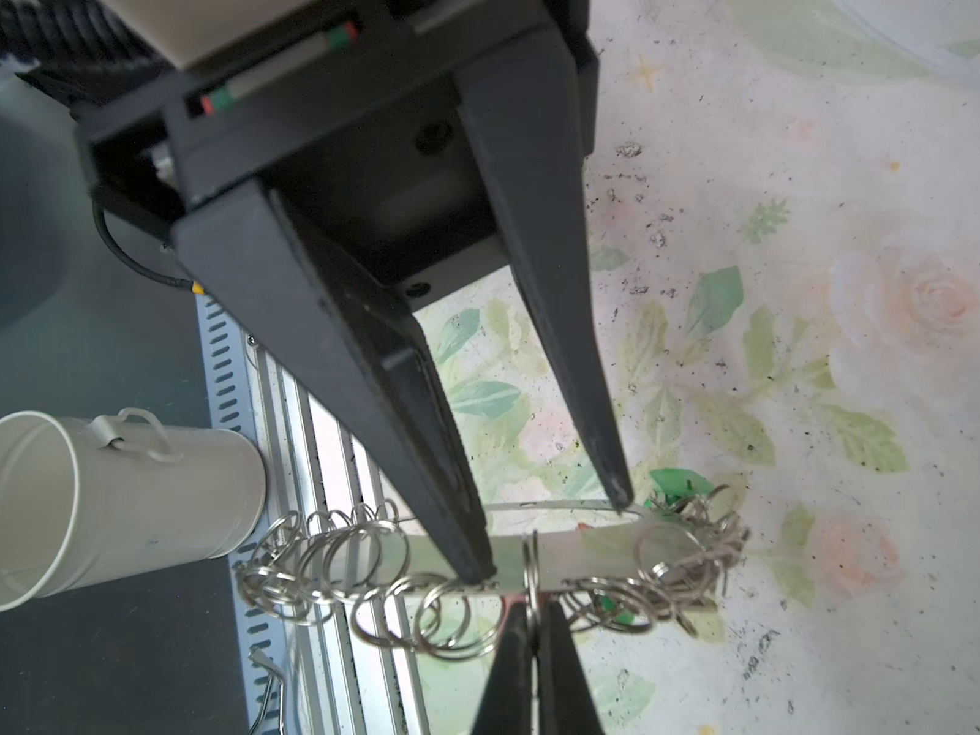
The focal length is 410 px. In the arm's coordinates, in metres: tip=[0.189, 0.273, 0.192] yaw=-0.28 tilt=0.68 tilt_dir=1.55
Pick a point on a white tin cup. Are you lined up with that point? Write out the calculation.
White tin cup: at (92, 509)
Going straight down, the gripper lands at: (588, 524)
Offset right in the image ≈ -0.244 m
Offset up in the image ≈ 0.017 m
Image right, in the arm's axes = (cos(yaw), sin(yaw)) = (cos(-0.28), sin(-0.28)) = (0.961, -0.276)
Image up, in the arm's axes = (-sin(yaw), cos(yaw)) = (0.276, 0.961)
Move = offset right * image right + offset up * image up = -0.244 * (0.961, -0.276) + 0.017 * (0.276, 0.961) = (-0.230, 0.084) m
New position = tip + move = (0.189, 0.273) + (-0.230, 0.084) = (-0.041, 0.357) m
Distance to move = sqrt((-0.230)^2 + 0.084^2) = 0.245 m
Lined up (within 0.02 m)? 0.245 >= 0.02, so no
